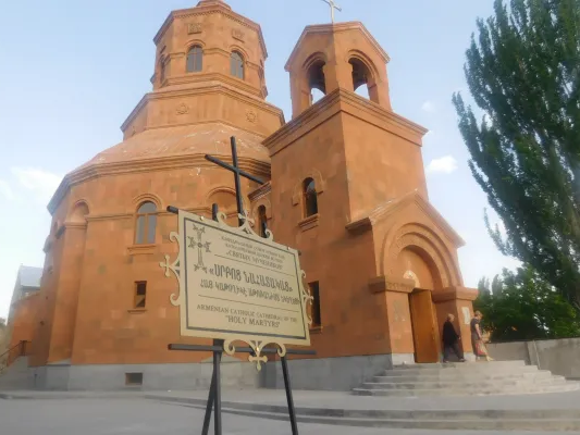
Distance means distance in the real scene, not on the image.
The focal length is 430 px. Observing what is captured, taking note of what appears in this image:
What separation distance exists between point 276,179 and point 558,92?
9531 mm

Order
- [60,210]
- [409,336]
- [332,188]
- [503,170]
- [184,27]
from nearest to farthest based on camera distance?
[409,336], [332,188], [503,170], [60,210], [184,27]

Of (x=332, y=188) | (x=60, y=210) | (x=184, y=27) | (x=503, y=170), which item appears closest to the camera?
(x=332, y=188)

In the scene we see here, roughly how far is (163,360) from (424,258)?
9.00m

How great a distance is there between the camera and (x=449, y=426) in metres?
5.92

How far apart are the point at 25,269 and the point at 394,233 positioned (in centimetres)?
3834

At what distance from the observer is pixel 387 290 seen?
34.4 ft

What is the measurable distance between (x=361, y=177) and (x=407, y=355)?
16.4 feet

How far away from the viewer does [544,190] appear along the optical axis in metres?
13.8

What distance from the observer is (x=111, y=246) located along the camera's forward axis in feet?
51.2

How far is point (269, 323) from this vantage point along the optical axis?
4.40 m

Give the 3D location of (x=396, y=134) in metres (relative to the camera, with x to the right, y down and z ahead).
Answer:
(3.52, -2.75, 14.23)

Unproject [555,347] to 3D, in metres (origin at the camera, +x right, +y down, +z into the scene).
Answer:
(7.73, 3.79, 12.66)

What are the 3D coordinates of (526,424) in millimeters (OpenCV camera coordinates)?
(3081, 2707, 5663)

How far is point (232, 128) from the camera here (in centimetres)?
1967

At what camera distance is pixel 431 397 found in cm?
804

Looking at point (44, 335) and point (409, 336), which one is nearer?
point (409, 336)

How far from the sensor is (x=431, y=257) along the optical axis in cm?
1258

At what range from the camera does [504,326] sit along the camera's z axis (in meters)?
25.2

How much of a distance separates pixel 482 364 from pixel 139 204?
1260 centimetres

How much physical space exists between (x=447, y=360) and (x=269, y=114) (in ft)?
49.6

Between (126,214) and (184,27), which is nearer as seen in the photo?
(126,214)

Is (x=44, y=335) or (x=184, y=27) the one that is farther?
(x=184, y=27)
